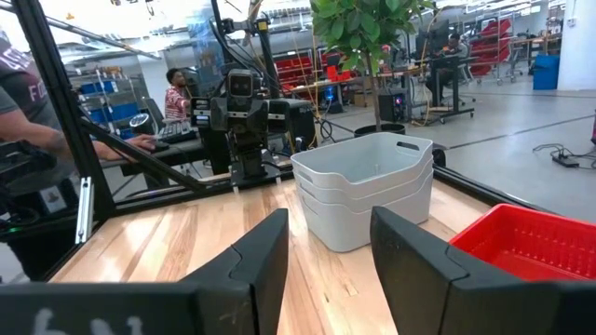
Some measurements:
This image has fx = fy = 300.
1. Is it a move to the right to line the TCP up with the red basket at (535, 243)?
yes
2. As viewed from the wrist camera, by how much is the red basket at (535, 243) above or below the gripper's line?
Move 5.4 inches down.
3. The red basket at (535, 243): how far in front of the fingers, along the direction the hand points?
Approx. 7.3 inches.
